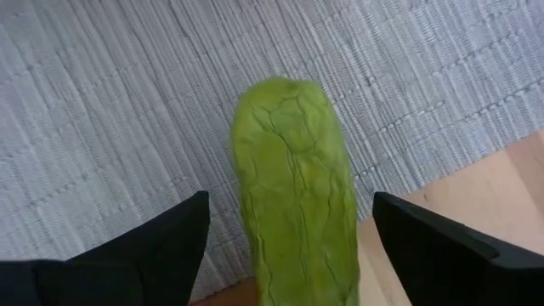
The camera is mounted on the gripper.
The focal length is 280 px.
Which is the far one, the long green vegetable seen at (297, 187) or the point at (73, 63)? The point at (73, 63) is the farther one.
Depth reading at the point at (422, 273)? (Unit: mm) 77 millimetres or so.
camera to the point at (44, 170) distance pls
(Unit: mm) It's roughly 122 millimetres from the lens.
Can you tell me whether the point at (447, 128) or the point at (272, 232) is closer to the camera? The point at (272, 232) is closer.
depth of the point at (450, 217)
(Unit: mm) Roughly 121 millimetres.
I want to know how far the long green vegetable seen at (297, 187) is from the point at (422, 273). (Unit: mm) Roughly 44 millimetres.
